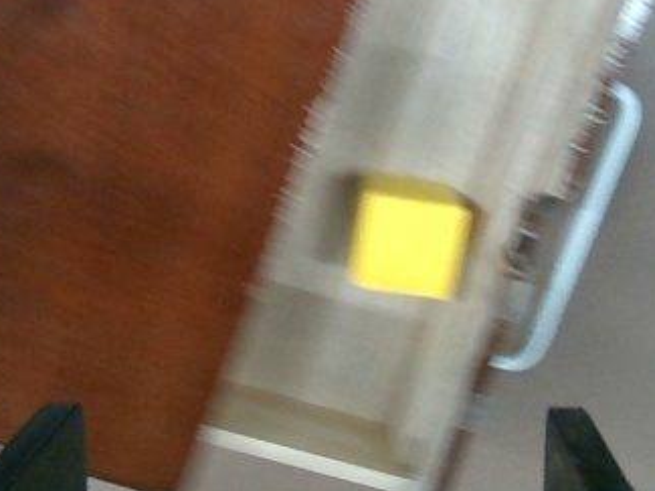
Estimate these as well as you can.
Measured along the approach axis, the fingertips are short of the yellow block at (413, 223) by 22.8 cm.
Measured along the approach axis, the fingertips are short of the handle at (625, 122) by 26.2 cm.
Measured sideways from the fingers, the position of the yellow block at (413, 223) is 3.4 cm right.
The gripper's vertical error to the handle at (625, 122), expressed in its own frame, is 5.6 cm up.
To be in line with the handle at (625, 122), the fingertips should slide 15.0 cm right.
